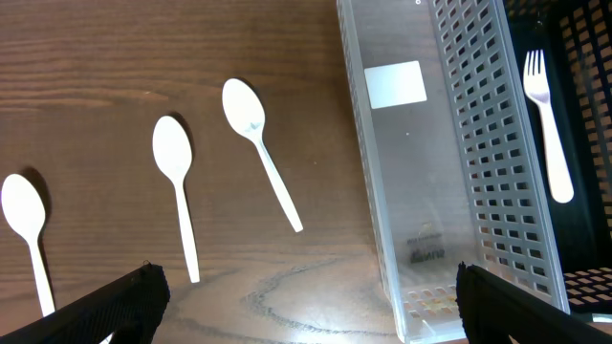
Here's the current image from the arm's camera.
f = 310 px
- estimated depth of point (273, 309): 31.0 centimetres
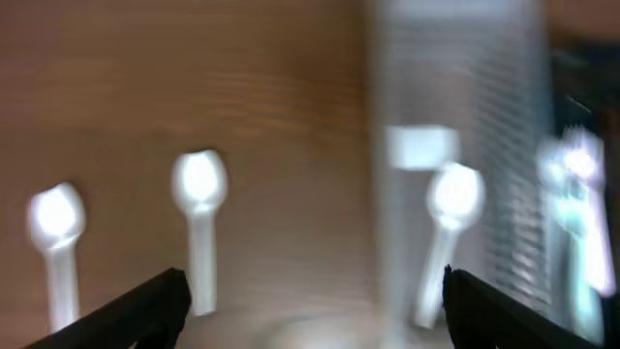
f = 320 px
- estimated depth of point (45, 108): 35.6 centimetres
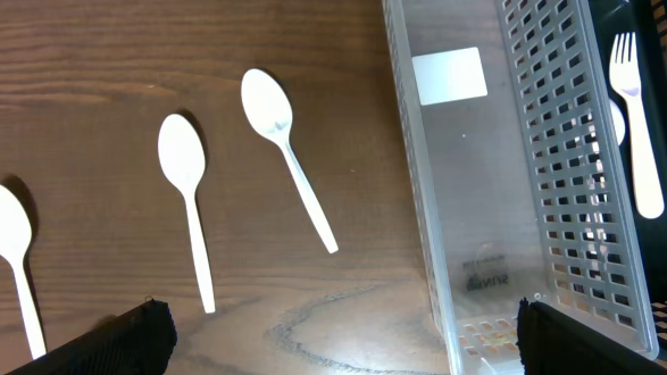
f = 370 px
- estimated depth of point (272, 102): 31.6 centimetres
